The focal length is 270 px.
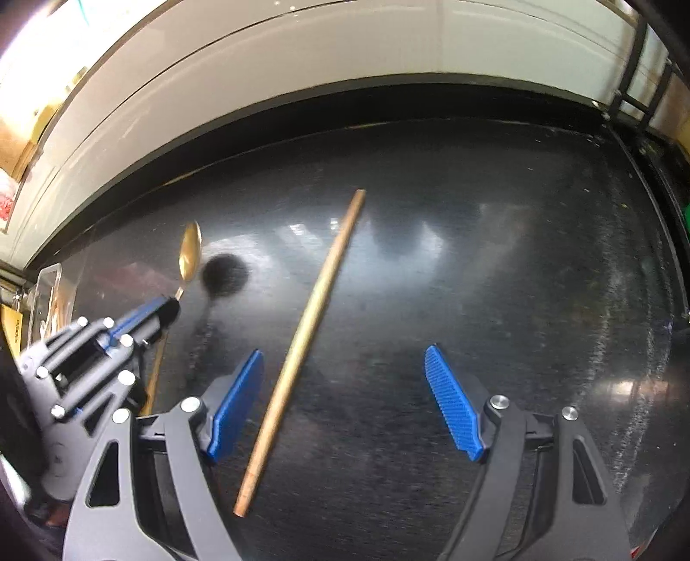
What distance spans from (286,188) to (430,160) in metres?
0.110

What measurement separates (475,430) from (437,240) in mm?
117

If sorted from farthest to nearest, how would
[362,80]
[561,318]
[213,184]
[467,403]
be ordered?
1. [213,184]
2. [362,80]
3. [561,318]
4. [467,403]

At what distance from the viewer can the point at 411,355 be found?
0.137m

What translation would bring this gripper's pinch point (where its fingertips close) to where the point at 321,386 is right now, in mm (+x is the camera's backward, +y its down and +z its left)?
(-12, 21, 15)

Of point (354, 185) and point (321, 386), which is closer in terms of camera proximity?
point (321, 386)

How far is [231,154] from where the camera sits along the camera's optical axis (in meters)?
0.216

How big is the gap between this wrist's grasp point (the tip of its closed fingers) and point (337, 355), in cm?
1.7

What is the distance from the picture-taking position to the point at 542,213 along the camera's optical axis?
0.146 metres

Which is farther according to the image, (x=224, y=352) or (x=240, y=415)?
(x=224, y=352)

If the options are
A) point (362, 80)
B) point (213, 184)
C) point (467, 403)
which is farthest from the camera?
point (213, 184)

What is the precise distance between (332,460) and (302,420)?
3.0 cm

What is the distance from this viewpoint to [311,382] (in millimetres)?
142

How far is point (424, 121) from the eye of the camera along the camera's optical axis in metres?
0.189

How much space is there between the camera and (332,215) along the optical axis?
17.4 centimetres

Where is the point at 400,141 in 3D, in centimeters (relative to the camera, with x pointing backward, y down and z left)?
(-18.5, -11.3, -4.3)

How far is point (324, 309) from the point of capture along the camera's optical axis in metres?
0.154

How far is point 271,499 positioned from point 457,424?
0.131m

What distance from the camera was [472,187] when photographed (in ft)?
0.531

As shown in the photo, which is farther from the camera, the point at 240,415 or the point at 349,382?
the point at 349,382

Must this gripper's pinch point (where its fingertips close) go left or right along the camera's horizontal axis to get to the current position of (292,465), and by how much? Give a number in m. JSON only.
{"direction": "left", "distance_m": 0.033}

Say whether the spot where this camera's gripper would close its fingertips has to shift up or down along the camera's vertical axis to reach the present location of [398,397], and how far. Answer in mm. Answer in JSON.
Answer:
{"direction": "down", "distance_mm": 25}

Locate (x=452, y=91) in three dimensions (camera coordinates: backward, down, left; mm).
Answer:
(-162, -157, -86)

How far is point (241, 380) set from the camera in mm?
88

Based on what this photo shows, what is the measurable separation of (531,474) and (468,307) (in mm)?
117

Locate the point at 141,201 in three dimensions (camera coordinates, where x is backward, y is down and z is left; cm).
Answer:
(-23.6, -9.8, 24.6)

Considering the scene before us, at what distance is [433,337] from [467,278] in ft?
0.133
